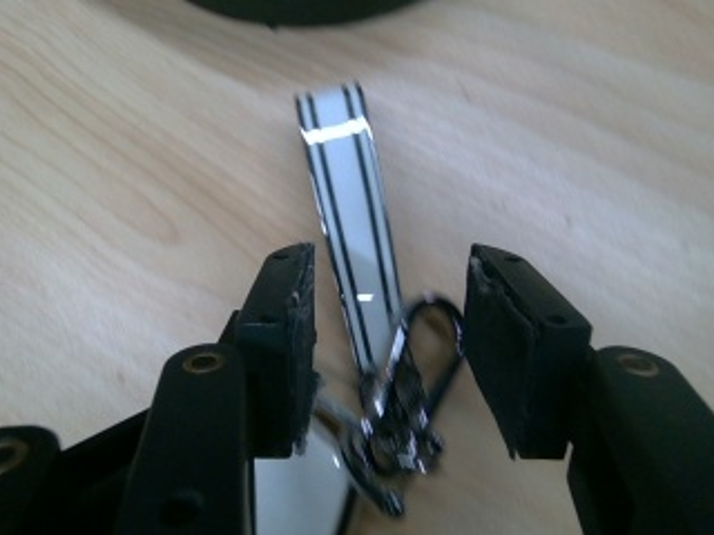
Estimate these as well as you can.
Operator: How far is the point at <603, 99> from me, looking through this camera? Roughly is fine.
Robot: ~5 in.
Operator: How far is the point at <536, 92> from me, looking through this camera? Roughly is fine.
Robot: ~5 in.
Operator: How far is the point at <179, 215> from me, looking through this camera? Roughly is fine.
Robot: ~5 in.
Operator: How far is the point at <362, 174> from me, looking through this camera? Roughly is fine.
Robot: ~5 in.
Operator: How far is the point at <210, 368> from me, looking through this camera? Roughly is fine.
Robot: ~3 in.
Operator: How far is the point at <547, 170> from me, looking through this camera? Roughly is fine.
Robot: ~5 in.
